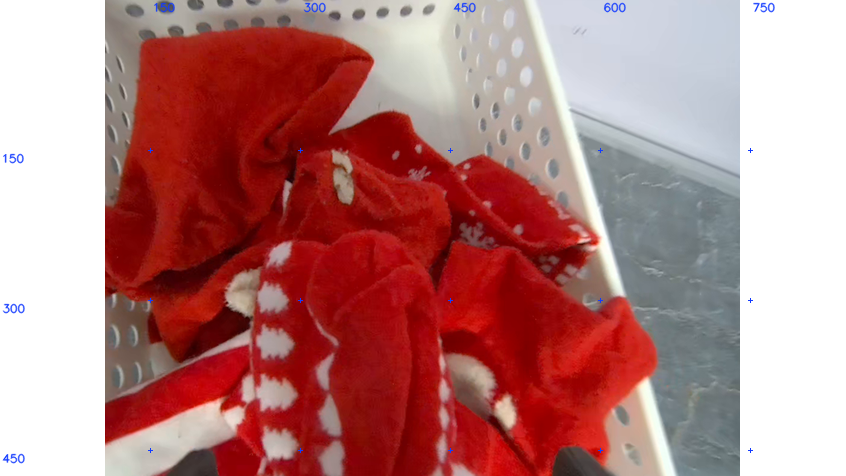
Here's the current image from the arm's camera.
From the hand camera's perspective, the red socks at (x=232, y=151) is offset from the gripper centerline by 43 mm up.
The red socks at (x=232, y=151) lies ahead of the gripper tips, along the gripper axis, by 111 mm.
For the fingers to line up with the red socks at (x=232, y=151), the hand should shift 62 mm left.
